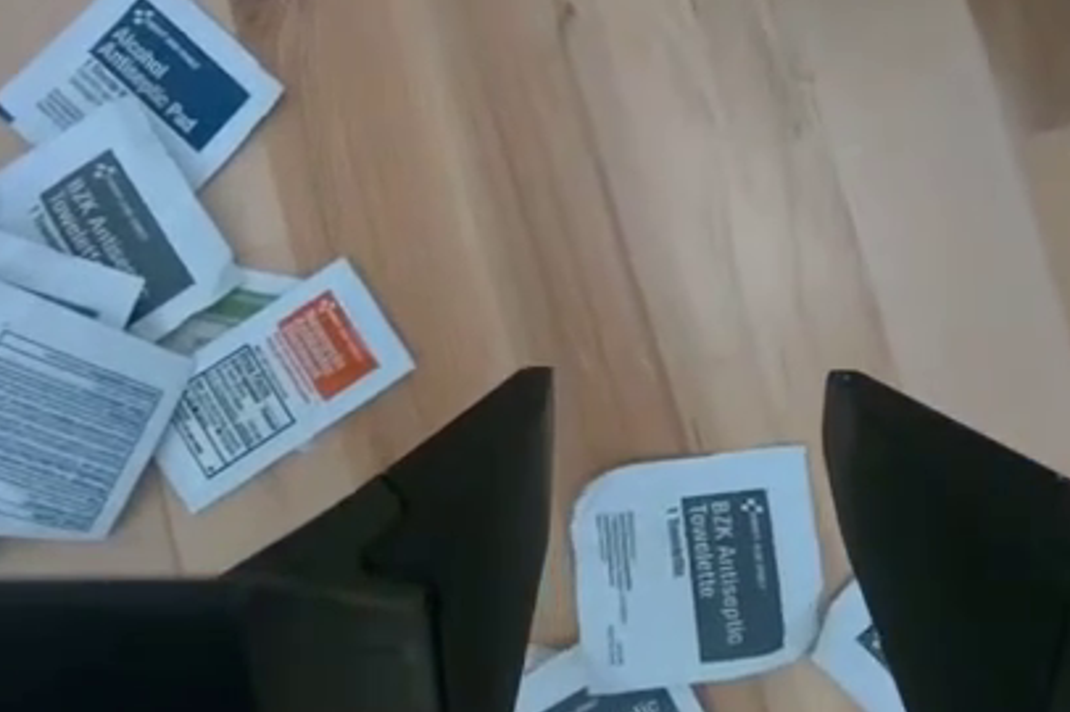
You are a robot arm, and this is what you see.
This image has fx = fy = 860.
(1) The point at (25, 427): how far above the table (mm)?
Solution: 15 mm.
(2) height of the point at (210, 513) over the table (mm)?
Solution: 0 mm.
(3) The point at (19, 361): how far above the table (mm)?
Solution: 16 mm.
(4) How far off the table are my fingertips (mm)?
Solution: 94 mm.
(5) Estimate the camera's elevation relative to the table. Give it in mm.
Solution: 204 mm.
